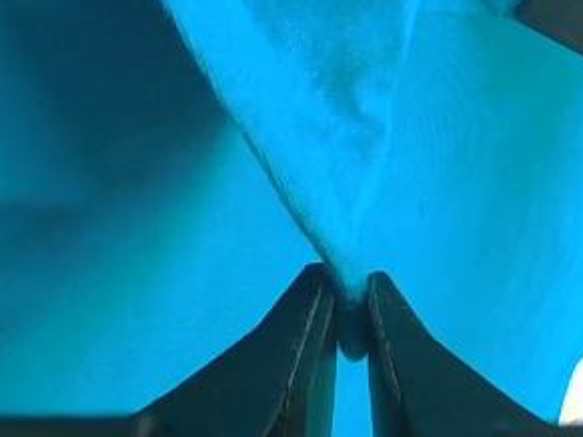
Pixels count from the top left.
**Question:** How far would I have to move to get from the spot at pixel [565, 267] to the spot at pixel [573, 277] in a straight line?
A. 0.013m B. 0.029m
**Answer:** B

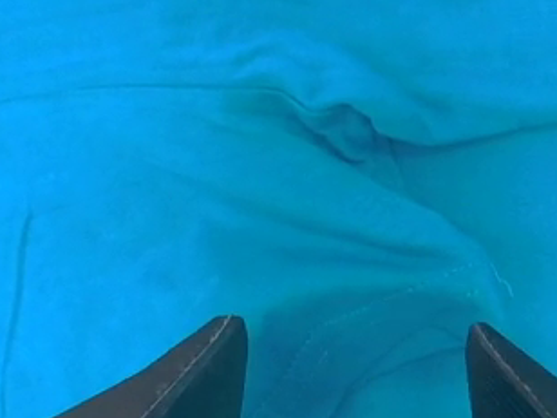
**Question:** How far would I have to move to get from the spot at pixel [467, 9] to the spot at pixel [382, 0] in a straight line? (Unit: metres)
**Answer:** 0.020m

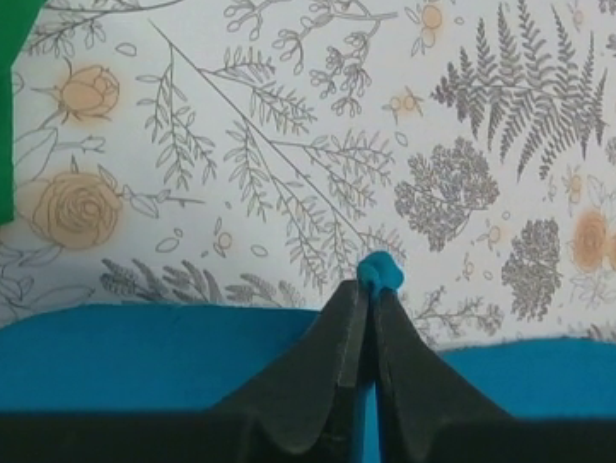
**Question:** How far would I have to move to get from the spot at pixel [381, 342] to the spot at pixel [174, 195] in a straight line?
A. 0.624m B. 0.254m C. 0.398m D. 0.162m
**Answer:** D

